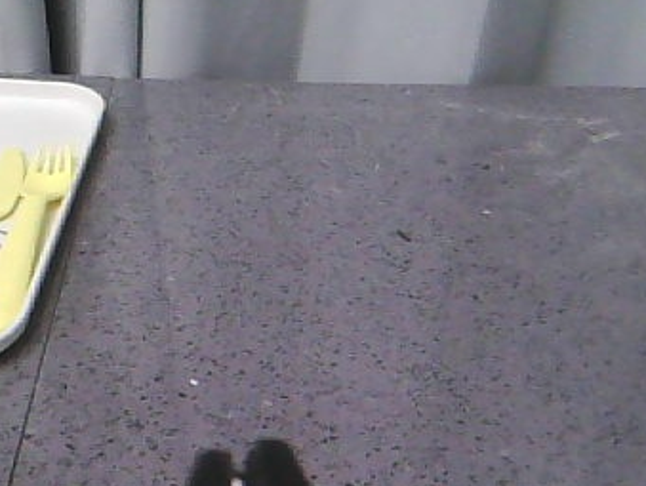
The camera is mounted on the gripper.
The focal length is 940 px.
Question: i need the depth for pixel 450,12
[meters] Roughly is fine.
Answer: ~0.64 m

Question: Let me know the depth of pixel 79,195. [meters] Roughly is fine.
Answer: ~0.50 m

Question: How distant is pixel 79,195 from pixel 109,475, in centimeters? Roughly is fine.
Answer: ~20 cm

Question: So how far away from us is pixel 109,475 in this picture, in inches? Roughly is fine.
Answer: ~13 in

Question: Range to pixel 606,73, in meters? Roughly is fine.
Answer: ~0.70 m

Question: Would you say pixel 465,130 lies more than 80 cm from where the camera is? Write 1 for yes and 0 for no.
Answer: 0

